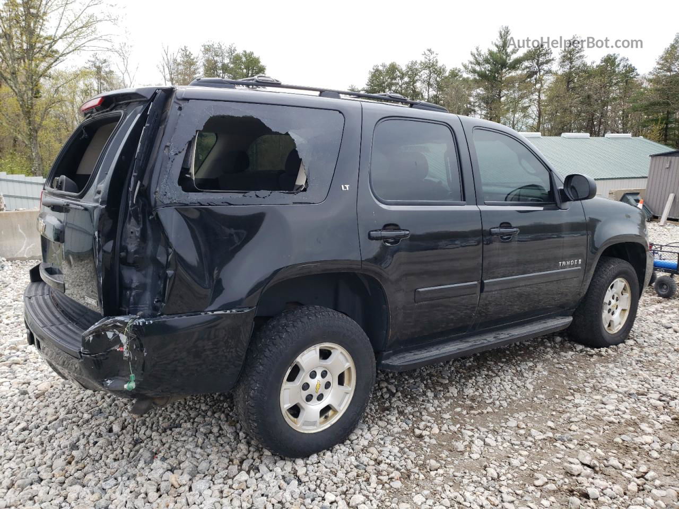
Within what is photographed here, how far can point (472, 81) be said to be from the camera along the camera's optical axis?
1865 inches

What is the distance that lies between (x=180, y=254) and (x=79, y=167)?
140cm

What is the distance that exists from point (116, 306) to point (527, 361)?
3407mm

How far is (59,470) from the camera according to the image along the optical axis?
273cm

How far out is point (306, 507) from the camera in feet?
8.04

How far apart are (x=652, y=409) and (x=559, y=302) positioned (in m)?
0.99

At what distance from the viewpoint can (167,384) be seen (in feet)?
7.74

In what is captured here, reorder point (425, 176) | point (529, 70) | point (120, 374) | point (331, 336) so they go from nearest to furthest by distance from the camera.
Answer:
1. point (120, 374)
2. point (331, 336)
3. point (425, 176)
4. point (529, 70)

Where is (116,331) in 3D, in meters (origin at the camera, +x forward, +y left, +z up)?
(2.23, 0.99, -0.34)

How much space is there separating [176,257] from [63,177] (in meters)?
1.25

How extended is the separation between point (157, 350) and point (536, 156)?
10.3 feet

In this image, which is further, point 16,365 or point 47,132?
point 47,132

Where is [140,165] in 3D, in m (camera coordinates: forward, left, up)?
(2.32, 0.92, 0.41)

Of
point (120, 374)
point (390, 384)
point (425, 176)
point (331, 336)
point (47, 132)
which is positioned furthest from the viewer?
point (47, 132)

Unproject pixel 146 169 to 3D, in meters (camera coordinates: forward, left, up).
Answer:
(2.31, 0.89, 0.39)

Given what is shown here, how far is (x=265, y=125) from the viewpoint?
2.70 metres

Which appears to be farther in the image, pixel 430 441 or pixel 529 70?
pixel 529 70

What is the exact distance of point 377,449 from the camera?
296cm

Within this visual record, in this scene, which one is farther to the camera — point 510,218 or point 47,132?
point 47,132

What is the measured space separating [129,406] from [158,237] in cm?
166

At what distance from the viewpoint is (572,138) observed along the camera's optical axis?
26.1m

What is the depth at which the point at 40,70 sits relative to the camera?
55.7 feet

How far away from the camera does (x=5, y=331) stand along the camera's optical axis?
5012 millimetres
